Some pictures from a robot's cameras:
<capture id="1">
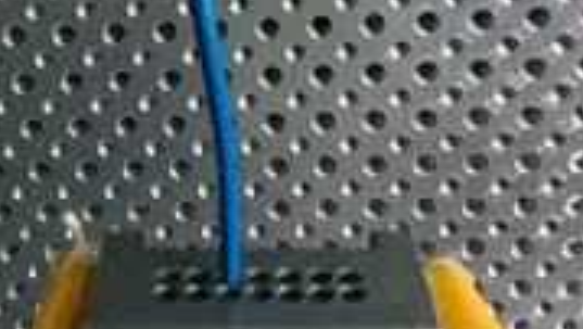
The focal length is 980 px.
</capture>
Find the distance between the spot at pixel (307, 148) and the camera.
In this image, the depth of the spot at pixel (307, 148) is roughly 39.9 cm.
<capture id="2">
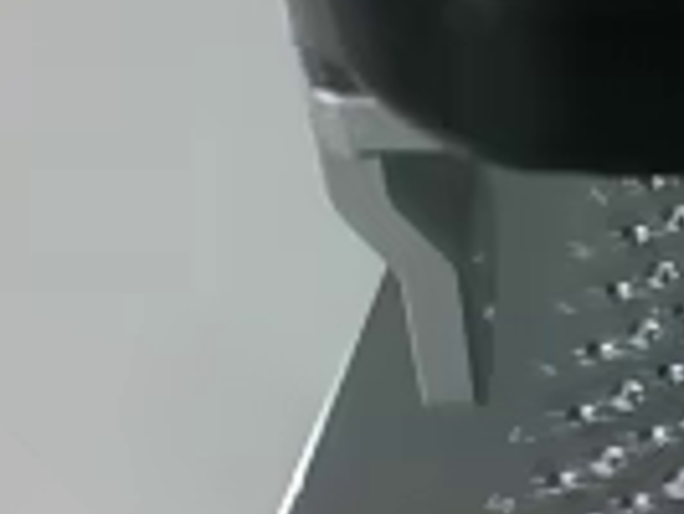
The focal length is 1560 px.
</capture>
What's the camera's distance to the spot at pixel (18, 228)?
Seen from the camera, the spot at pixel (18, 228) lies at a depth of 43.4 cm.
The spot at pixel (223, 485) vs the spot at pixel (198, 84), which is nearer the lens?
Between the spot at pixel (198, 84) and the spot at pixel (223, 485), the nearer to the camera turns out to be the spot at pixel (223, 485).
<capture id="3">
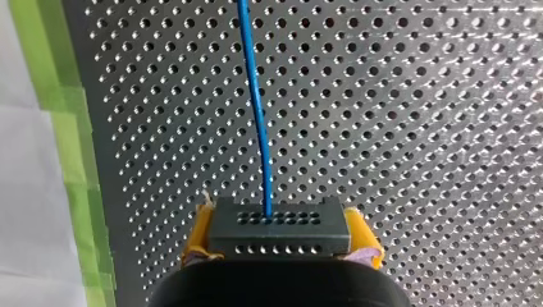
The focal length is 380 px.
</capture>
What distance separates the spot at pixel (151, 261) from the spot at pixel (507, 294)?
A string stretched from the spot at pixel (151, 261) to the spot at pixel (507, 294) would measure 40.7 cm.
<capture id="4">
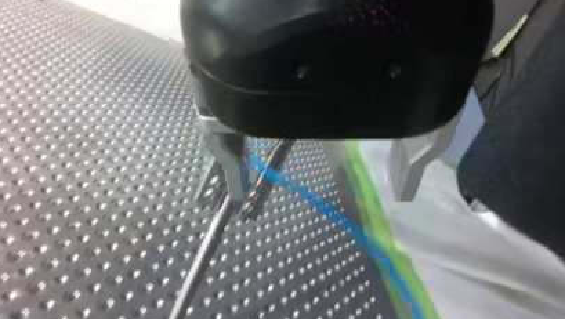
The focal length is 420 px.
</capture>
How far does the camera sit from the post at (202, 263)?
The distance from the camera to the post at (202, 263) is 21.8 cm.
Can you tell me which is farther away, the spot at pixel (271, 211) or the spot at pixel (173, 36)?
Between the spot at pixel (173, 36) and the spot at pixel (271, 211), the one that lies farther from the camera is the spot at pixel (173, 36).
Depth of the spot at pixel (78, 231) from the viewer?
The distance between the lens and the spot at pixel (78, 231) is 29.7 cm.
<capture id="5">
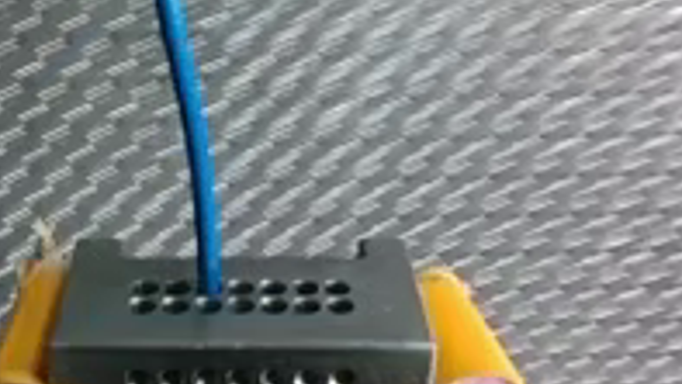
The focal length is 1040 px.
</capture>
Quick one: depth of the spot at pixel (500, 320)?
Relative to the camera, the spot at pixel (500, 320) sits at a depth of 52.1 cm.
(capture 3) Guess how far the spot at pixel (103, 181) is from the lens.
The spot at pixel (103, 181) has a depth from the camera of 41.8 cm.
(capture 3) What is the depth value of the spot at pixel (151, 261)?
Judging by eye, the spot at pixel (151, 261) is 46.1 cm from the camera.
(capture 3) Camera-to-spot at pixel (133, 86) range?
The z-distance from the camera to the spot at pixel (133, 86) is 36.9 cm.
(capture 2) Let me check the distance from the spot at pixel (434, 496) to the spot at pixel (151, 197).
The distance separating the spot at pixel (434, 496) and the spot at pixel (151, 197) is roughly 11.4 cm.
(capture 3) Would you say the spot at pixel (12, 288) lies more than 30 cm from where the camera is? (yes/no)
yes
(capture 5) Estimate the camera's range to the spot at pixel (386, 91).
From the lens, the spot at pixel (386, 91) is about 45.8 cm away.
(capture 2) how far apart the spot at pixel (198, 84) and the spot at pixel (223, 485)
The Euclidean distance from the spot at pixel (198, 84) to the spot at pixel (223, 485) measures 12.3 cm.
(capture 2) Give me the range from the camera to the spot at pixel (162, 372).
Measured from the camera, the spot at pixel (162, 372) is 41.2 cm away.
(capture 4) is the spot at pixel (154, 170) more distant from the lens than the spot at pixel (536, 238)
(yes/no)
no
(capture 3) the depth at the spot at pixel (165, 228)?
The spot at pixel (165, 228) is at a depth of 43.7 cm.
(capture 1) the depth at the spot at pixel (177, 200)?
Judging by eye, the spot at pixel (177, 200) is 41.1 cm from the camera.
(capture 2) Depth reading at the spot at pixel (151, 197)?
The camera is separated from the spot at pixel (151, 197) by 44.0 cm.
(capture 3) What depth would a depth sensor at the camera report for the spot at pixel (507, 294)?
From where the picture was taken, the spot at pixel (507, 294) is about 42.8 cm away.
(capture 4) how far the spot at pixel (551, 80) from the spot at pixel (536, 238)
The direct distance between the spot at pixel (551, 80) and the spot at pixel (536, 238) works out to 28.1 cm.
